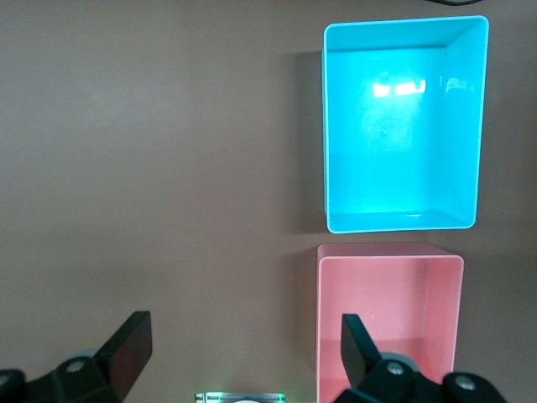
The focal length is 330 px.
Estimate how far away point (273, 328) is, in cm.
67.5
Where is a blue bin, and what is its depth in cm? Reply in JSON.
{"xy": [394, 126], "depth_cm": 59.7}
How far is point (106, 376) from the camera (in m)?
0.11
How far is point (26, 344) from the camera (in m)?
0.70
